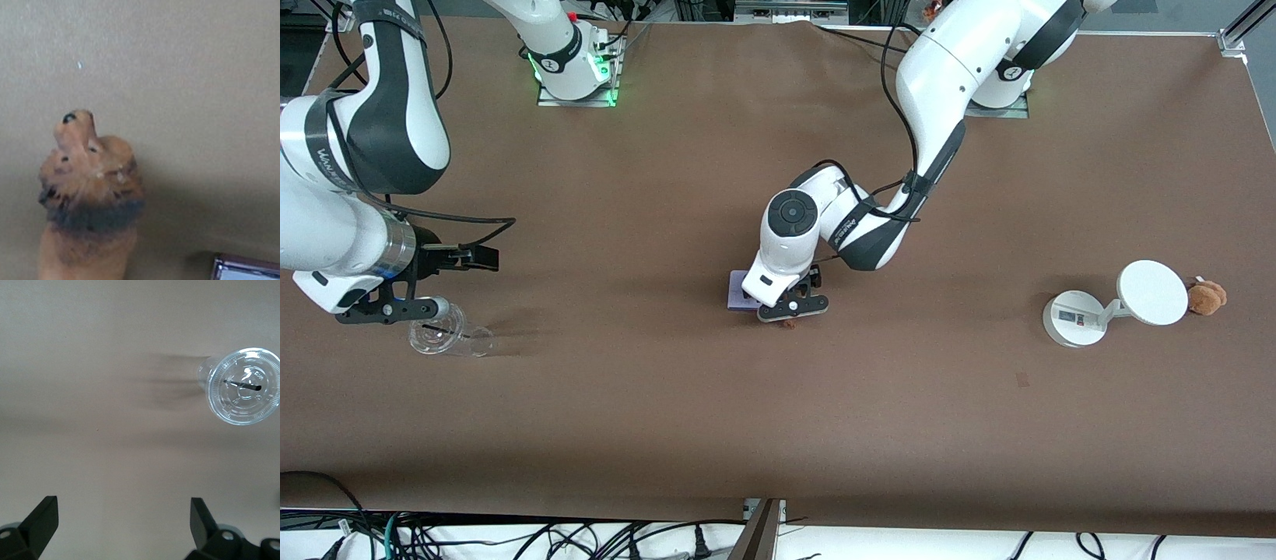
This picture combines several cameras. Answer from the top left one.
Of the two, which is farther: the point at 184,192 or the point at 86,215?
the point at 184,192

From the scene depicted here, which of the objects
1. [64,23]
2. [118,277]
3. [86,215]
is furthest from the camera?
[64,23]

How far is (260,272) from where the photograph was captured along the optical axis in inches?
7.64

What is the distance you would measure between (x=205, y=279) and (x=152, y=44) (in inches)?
4.15

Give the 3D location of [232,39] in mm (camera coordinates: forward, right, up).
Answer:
(201, 39, 43)

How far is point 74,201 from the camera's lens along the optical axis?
13.1 centimetres

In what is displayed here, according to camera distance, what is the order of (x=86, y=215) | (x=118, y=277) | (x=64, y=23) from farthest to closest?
1. (x=64, y=23)
2. (x=118, y=277)
3. (x=86, y=215)

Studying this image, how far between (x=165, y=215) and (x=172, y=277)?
29 millimetres

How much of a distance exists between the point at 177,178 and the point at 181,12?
0.232ft

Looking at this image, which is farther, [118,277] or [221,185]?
[221,185]

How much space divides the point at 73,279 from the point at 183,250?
0.221 ft

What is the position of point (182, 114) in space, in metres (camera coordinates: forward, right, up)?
(0.202, 0.018, 0.011)

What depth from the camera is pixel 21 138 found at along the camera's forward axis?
0.20m

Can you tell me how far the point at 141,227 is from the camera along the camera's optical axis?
0.20m

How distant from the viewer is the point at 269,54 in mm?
202

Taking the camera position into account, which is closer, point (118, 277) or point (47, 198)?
point (47, 198)

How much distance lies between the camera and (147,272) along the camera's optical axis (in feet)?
0.68

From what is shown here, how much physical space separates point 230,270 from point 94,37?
113mm

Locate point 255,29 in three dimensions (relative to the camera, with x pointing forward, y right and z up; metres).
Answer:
(0.201, 0.049, 0.047)

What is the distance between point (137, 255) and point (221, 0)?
11.5cm

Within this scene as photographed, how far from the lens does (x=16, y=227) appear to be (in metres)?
0.20

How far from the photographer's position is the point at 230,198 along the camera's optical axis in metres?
0.20

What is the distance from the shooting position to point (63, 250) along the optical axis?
14.7cm
